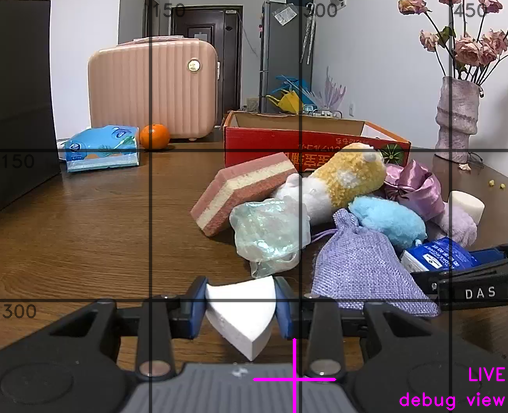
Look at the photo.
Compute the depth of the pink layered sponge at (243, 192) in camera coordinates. 24.7 centimeters
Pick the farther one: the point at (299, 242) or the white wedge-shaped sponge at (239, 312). The point at (299, 242)
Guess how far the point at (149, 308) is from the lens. 8.8 centimeters
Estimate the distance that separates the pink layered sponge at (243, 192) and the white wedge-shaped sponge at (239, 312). 13.4 centimeters
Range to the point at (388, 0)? 125.3 centimeters
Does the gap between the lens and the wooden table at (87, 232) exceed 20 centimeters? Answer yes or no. Yes
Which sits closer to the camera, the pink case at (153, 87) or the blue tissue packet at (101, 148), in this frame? The blue tissue packet
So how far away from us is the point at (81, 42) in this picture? 219.5 centimeters
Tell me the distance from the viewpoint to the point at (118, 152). 45.9 centimeters
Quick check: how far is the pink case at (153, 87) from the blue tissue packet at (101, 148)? 22.1 centimeters
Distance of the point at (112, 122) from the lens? 60.8 centimeters
